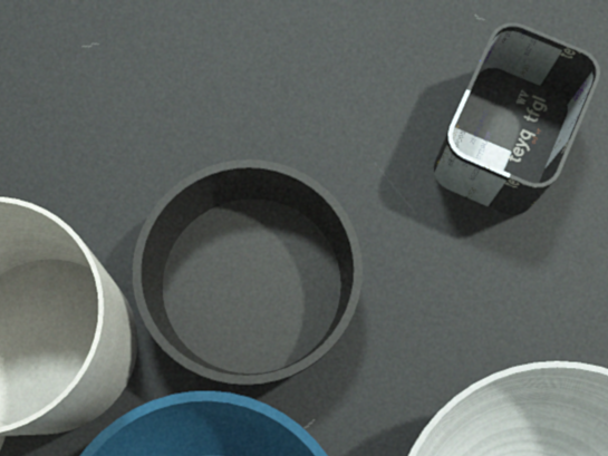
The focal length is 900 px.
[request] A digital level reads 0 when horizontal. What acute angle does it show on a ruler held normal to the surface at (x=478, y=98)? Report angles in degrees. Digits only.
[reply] 90
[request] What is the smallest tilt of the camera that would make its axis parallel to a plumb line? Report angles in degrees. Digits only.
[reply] 15
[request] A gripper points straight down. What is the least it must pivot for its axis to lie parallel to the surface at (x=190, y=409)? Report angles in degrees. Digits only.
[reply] 19
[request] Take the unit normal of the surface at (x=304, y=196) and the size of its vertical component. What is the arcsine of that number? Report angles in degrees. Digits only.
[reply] 7
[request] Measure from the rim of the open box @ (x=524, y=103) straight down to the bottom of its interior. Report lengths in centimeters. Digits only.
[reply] 4.8
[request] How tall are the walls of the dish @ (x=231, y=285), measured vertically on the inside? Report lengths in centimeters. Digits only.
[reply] 3.8
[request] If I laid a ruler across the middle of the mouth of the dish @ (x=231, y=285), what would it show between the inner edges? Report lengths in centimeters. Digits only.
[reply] 10.1
